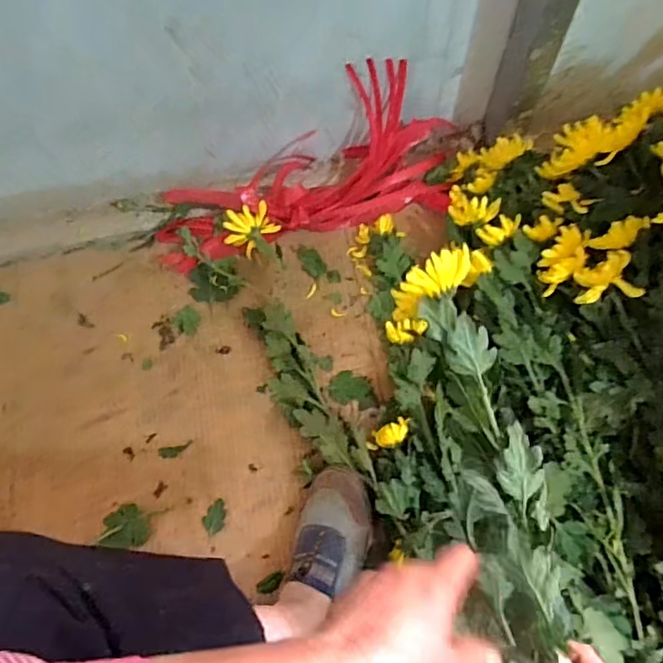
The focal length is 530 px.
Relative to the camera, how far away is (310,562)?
1.871 ft

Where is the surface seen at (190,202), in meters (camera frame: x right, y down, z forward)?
(-0.203, -0.186, 0.765)

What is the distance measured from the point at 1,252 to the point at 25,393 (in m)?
0.26

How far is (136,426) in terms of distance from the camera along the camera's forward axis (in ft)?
2.29

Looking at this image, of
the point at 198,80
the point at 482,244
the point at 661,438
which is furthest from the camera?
the point at 482,244

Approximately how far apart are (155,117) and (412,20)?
334 millimetres

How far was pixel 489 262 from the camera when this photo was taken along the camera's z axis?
0.68m

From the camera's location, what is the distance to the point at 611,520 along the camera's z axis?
57.5 centimetres

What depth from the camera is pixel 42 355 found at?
739 millimetres

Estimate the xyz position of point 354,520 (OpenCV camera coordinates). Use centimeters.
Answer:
(2.6, 21.1, 59.5)

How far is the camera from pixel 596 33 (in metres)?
0.71

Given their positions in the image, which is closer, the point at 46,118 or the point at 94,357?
the point at 46,118

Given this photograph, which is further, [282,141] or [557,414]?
[282,141]

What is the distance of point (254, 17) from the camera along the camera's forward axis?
1.901 ft

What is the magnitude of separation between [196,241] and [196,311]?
10.1 cm

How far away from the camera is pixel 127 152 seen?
0.73 metres

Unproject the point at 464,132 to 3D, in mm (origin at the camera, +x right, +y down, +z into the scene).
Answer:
(197, -293, 785)

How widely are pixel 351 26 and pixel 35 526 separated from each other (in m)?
0.71

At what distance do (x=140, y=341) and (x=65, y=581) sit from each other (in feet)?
1.55

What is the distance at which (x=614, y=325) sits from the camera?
62.6 centimetres

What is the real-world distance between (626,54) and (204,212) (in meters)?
0.64

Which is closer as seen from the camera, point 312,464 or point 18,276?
point 312,464

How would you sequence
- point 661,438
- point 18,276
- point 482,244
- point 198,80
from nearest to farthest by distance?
1. point 661,438
2. point 198,80
3. point 482,244
4. point 18,276
